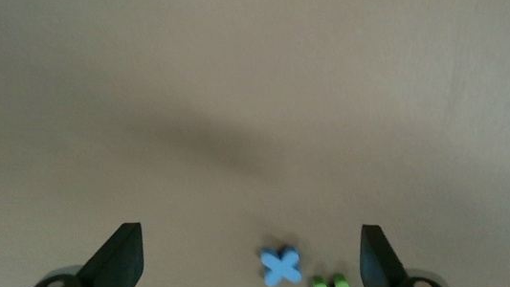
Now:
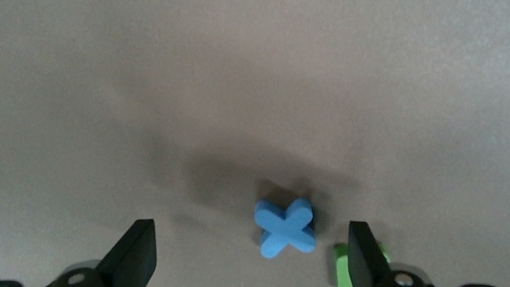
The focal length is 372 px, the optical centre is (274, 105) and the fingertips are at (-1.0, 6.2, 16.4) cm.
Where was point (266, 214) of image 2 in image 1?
[268, 257]
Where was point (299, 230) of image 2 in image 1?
[290, 267]
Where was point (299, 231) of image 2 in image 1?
[290, 268]
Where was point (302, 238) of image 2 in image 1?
[293, 273]
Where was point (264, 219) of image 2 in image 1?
[267, 260]
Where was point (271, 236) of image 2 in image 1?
[271, 272]
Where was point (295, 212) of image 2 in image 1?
[287, 255]
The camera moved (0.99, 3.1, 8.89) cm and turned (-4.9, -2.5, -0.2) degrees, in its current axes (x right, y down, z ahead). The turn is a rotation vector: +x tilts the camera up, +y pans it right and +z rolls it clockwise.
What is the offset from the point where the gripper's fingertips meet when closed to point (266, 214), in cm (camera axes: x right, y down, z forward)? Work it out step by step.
Match in image 1: (268, 257)
Lens distortion: small, but the point shifts too little to triangulate reliably
Depth by eye ~ 15.5 cm
Right of the camera = (x - centre x) * depth / focal length = (266 - 274) * 15.5 / 372 = -0.3 cm
Down from the camera = (y - centre y) * depth / focal length = (214 - 105) * 15.5 / 372 = 4.5 cm
Offset = (right, down, depth) - fingertips = (-0.3, 4.5, 15.5) - (-1.0, 6.2, 16.4) = (0.7, -1.7, -0.9) cm
Would closing now pinch that exact spot? maybe
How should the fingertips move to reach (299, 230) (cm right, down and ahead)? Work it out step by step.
Match in image 1: (290, 267)
Lens distortion: small
Corrected for the turn = (290, 267) rotated by (4.9, 2.5, 0.2) degrees = (305, 231)
Disparity in x = 305 - 299 = 6 px, too small to triangulate
Depth by eye ~ 15.7 cm
Right of the camera = (x - centre x) * depth / focal length = (299 - 274) * 15.7 / 372 = 1.1 cm
Down from the camera = (y - centre y) * depth / focal length = (230 - 105) * 15.7 / 372 = 5.3 cm
Offset = (right, down, depth) - fingertips = (1.1, 5.3, 15.7) - (-1.0, 6.2, 16.4) = (2.1, -0.9, -0.7) cm
Would closing now pinch that exact spot? maybe
